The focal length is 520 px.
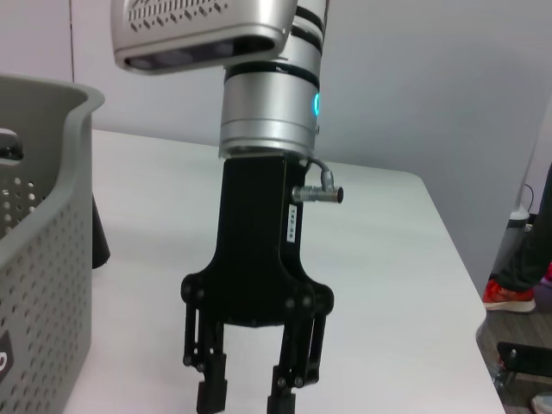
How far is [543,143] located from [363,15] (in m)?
1.83

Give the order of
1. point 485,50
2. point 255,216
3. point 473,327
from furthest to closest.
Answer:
point 485,50
point 473,327
point 255,216

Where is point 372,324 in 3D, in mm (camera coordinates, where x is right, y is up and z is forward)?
(89, -101, 464)

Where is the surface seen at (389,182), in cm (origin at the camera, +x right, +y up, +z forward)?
(18.1, 4.3, 80.1)

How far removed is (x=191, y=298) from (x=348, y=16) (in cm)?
64.3

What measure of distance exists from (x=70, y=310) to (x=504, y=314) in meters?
1.79

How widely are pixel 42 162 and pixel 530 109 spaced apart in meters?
0.75

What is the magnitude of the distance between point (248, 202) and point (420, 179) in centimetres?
61.4

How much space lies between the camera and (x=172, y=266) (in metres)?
0.51

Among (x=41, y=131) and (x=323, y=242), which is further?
(x=323, y=242)

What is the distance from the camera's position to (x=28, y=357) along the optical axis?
266 millimetres

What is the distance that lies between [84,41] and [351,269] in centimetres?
56.9

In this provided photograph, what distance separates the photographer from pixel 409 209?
0.71m

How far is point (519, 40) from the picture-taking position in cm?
79.5

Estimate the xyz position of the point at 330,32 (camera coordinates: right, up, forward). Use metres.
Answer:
(0.091, 0.271, 0.802)

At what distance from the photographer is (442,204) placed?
0.92 meters

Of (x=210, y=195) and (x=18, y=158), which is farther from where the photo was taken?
(x=210, y=195)

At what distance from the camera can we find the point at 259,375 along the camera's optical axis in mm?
388

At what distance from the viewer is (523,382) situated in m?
1.49

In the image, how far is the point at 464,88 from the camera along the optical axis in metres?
0.83

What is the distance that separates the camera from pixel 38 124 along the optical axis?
1.176 feet

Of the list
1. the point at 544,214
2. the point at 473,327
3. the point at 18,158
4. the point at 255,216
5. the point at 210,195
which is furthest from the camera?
the point at 544,214

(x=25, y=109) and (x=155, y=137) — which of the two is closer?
(x=25, y=109)
